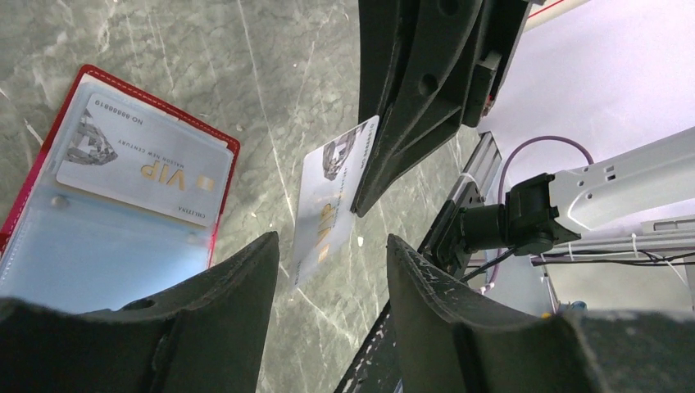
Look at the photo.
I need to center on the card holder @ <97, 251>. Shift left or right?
Left
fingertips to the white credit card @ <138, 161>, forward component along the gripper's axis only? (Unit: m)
0.07 m
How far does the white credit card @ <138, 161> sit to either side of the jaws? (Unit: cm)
12 cm to the left
